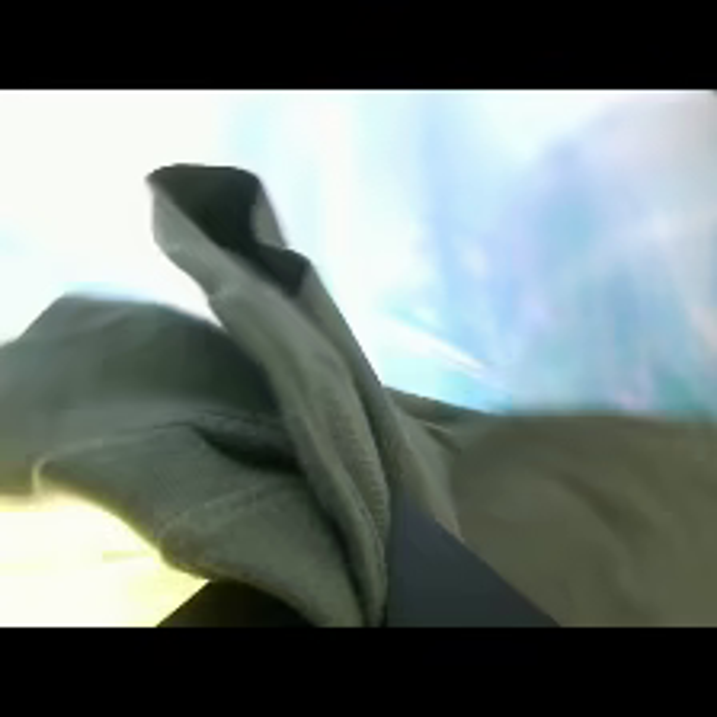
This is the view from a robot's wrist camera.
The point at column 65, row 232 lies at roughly 11.1in from the camera.
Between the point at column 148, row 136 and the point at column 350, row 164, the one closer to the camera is the point at column 148, row 136.
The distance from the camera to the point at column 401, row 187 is 16.5in.
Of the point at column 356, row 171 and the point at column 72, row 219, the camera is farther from the point at column 356, row 171.
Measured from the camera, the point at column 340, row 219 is 15.0in away.
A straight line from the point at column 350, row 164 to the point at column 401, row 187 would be 1.4in long.
